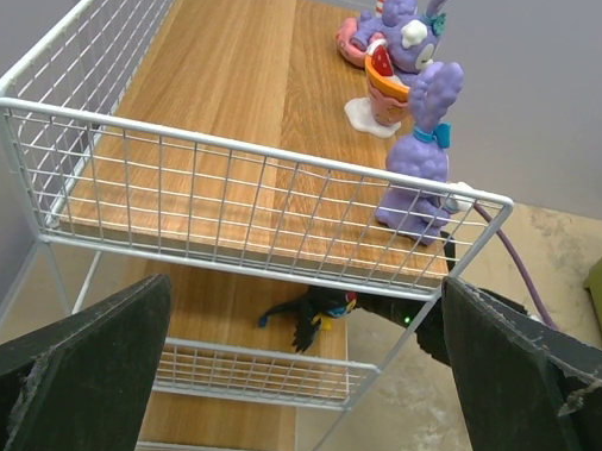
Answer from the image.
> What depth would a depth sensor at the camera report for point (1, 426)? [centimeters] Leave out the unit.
7.5
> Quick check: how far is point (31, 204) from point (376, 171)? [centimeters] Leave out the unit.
14.4
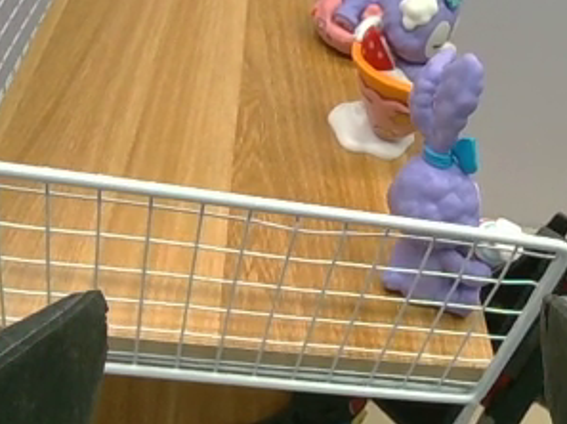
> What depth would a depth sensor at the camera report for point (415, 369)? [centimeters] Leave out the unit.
25.0
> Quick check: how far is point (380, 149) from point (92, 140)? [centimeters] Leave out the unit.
12.1
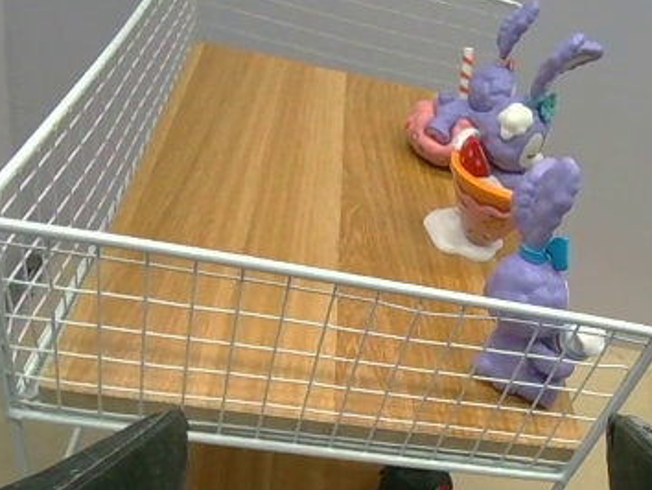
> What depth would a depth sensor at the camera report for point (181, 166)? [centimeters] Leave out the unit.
35.3
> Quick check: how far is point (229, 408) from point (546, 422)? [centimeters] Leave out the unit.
11.6
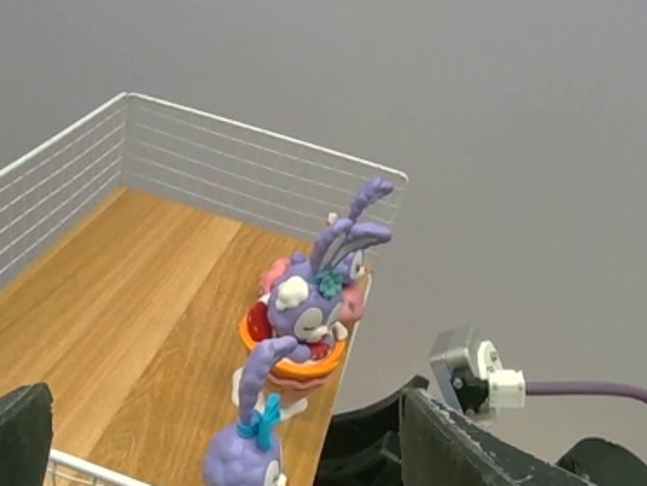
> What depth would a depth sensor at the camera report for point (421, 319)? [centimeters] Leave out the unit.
79.4
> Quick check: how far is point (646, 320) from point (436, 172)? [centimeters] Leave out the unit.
30.2
